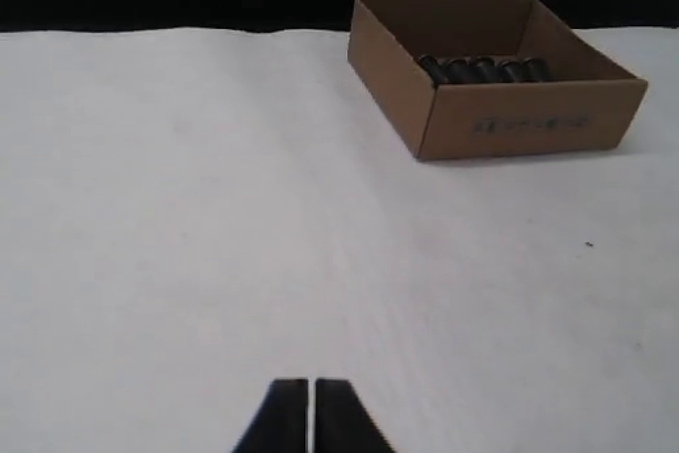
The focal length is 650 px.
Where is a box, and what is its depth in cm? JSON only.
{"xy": [529, 124], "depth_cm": 40.5}
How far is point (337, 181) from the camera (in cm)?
39.2
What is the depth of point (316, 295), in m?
0.317
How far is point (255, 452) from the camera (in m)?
0.088
